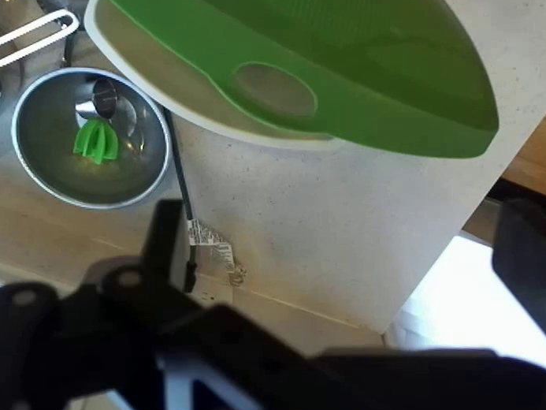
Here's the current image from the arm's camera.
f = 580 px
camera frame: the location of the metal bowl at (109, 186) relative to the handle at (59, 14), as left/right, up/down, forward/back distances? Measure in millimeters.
14mm to the right, 184mm down, 177mm forward.
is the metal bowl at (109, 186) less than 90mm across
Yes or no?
No.
